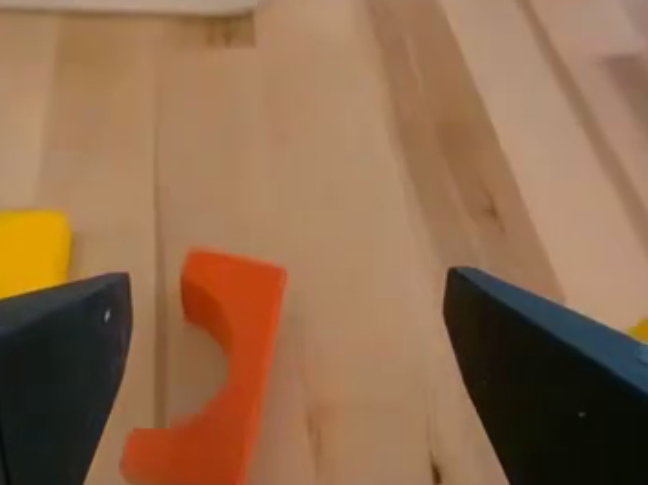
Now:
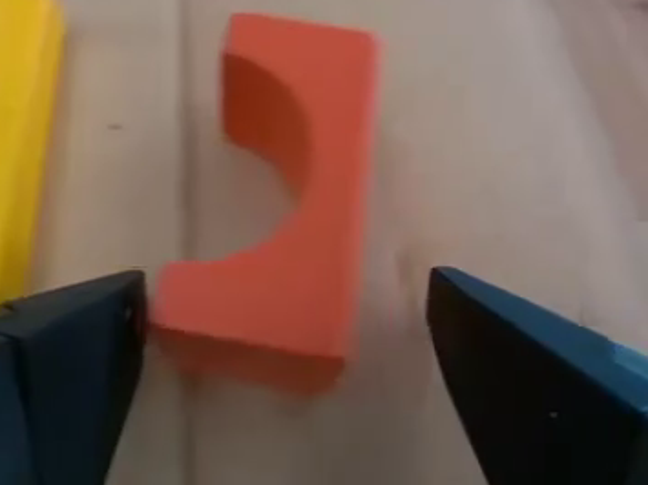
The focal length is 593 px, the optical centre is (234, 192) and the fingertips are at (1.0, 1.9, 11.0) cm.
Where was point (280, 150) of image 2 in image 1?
[221, 332]
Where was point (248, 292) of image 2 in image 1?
[192, 450]
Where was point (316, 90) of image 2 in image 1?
[242, 307]
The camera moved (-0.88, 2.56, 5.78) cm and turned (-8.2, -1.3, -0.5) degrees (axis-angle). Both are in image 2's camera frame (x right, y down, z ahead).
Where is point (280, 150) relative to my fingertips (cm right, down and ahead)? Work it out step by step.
Match in image 1: (221, 332)
Lens distortion: small
Corrected for the turn = (221, 332) rotated by (8.2, 1.3, 0.5) degrees = (234, 245)
Disparity in y = 245 - 150 = 95 px
Pixels from centre = 245 - 192 = 53 px
Depth = (focal length * move down - pixels from centre * move ahead) / disparity = (593 * 2.56 - 53 * 5.78) / 95 = (1518.08 - 306.34) / 95 = 1211.74 / 95 = 12.8 cm
Right of the camera = (x - centre x) * depth / focal length = (280 - 234) * 12.8 / 593 = 1.0 cm
Down from the camera = (y - centre y) * depth / focal length = (150 - 192) * 12.8 / 593 = -0.9 cm
From the fingertips = (right, down, depth) - fingertips = (1.0, -0.9, 12.8) - (1.0, 1.9, 11.0) = (0.0, -2.8, 1.8) cm
If I closed now, would that point be between the fingertips? no
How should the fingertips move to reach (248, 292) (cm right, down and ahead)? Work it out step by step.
Match in image 1: (192, 450)
Lens distortion: small
Corrected for the turn = (192, 450) rotated by (8.2, 1.3, 0.5) degrees = (205, 354)
Disparity in y = 354 - 292 = 62 px
Pixels from centre = 354 - 192 = 162 px
Depth = (focal length * move down - pixels from centre * move ahead) / disparity = (593 * 2.56 - 162 * 5.78) / 62 = (1518.08 - 936.36) / 62 = 581.72 / 62 = 9.4 cm
Right of the camera = (x - centre x) * depth / focal length = (248 - 234) * 9.4 / 593 = 0.2 cm
Down from the camera = (y - centre y) * depth / focal length = (292 - 192) * 9.4 / 593 = 1.6 cm
From the fingertips = (right, down, depth) - fingertips = (0.2, 1.6, 9.4) - (1.0, 1.9, 11.0) = (-0.8, -0.3, -1.6) cm
If I closed now, would that point be between the fingertips? yes
